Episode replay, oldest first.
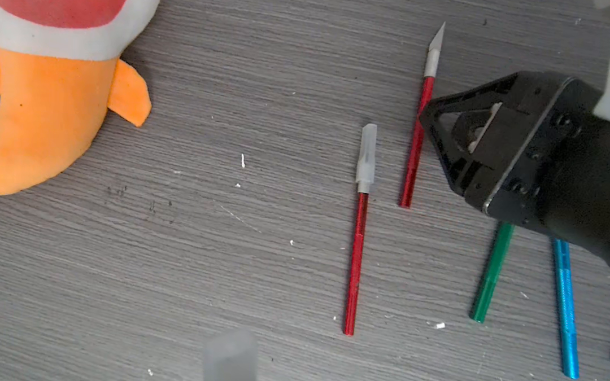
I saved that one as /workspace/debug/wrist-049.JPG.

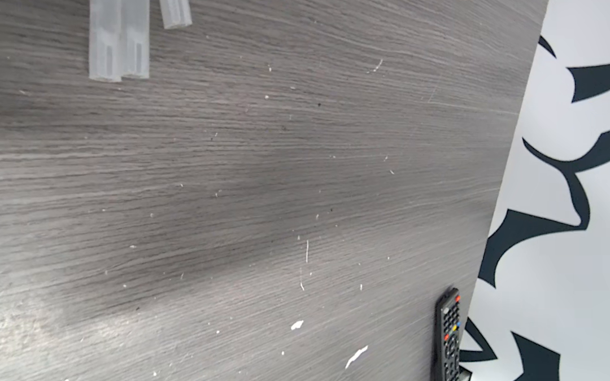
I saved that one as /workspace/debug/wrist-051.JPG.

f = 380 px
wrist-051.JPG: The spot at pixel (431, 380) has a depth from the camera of twenty-two inches.
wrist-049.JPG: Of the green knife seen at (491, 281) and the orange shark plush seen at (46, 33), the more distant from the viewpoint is the green knife.
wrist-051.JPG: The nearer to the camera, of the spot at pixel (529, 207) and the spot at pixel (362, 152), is the spot at pixel (362, 152).
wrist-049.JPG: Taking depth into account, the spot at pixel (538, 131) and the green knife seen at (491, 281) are five inches apart.
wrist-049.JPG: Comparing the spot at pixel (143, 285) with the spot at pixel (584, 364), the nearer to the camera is the spot at pixel (143, 285).
